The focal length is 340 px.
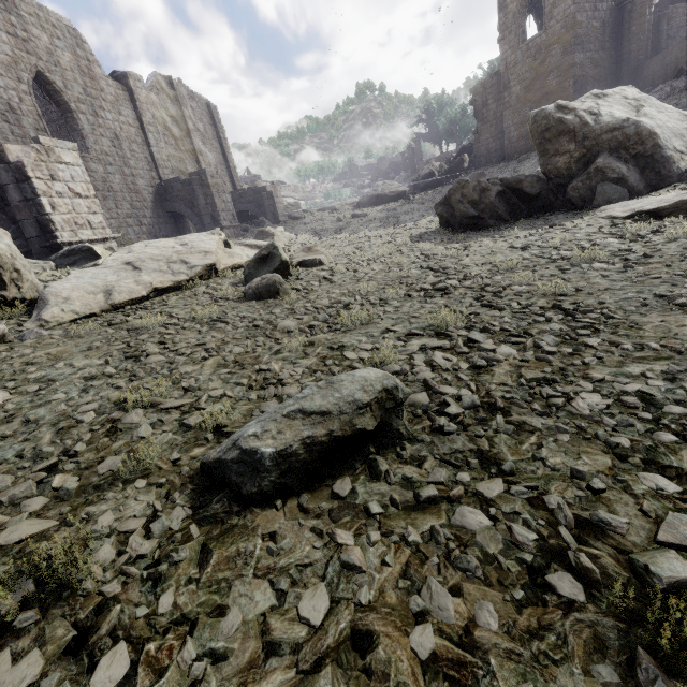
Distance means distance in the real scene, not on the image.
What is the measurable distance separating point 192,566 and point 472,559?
1228 mm

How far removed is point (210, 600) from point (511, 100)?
34.5 metres

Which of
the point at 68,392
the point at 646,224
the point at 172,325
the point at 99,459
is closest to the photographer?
the point at 99,459

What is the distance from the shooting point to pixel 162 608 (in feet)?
4.56

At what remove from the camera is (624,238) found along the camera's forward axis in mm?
6719

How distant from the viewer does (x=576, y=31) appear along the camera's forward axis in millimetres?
21156

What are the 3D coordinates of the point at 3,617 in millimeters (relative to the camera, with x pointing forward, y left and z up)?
(1406, 1391, -1123)

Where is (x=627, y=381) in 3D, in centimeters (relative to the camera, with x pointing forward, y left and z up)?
(240, -198, -27)

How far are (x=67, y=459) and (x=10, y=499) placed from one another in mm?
390

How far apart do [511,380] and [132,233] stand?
19.6 metres

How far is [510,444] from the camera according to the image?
2033 mm

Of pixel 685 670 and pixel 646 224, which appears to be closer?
pixel 685 670

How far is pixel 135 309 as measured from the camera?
244 inches

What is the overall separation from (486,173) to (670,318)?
95.5 ft

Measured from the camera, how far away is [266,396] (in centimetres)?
294

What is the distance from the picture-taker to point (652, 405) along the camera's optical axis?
7.10ft

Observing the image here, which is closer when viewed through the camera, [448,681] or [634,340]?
[448,681]

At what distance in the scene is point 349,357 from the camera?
354 cm

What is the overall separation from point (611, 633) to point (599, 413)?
137 centimetres

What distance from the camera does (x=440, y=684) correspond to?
1076mm

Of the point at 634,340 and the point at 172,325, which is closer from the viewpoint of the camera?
the point at 634,340

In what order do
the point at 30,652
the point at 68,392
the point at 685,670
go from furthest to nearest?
the point at 68,392, the point at 30,652, the point at 685,670

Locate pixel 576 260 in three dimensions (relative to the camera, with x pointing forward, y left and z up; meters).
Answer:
(5.94, -4.04, 1.44)
